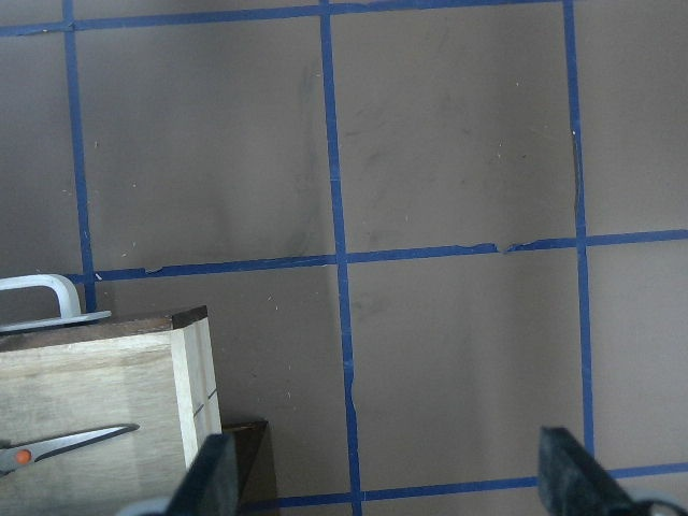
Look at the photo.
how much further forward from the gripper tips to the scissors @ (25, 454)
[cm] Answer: About 18.7 cm.
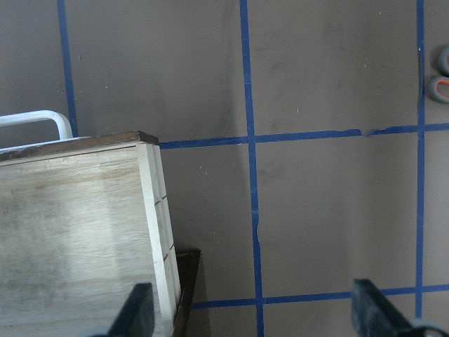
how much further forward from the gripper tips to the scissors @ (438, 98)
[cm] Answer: About 29.4 cm.
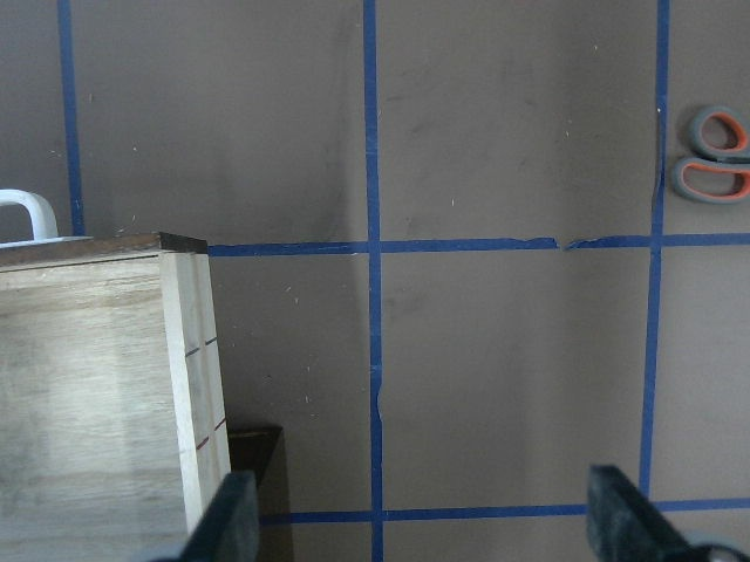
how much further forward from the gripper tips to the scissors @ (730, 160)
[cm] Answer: About 30.4 cm.
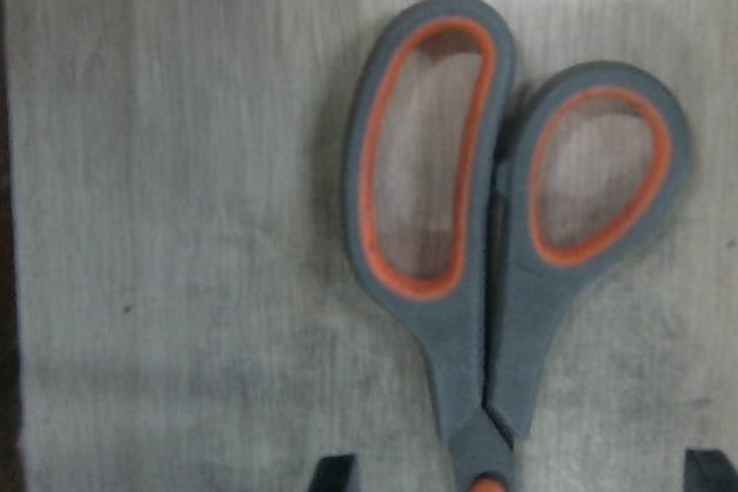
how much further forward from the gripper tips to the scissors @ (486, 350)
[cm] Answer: About 3.0 cm.
